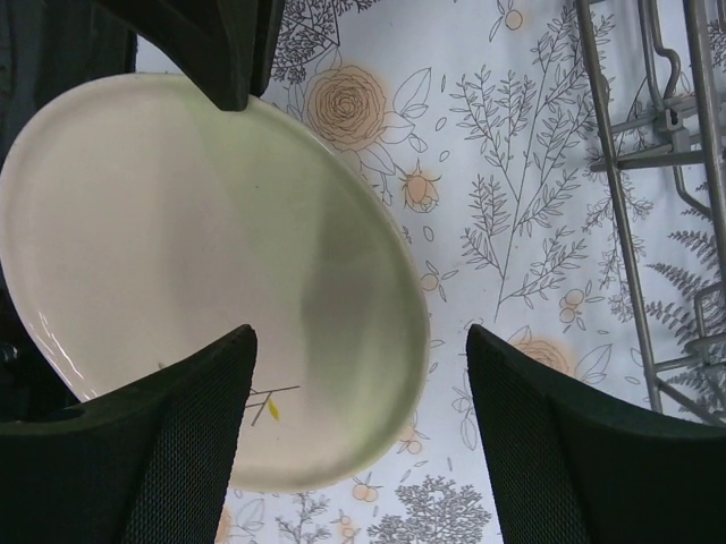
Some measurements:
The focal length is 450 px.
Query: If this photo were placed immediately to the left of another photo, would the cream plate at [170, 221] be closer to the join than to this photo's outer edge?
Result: no
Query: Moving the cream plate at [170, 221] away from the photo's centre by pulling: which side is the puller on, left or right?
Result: left
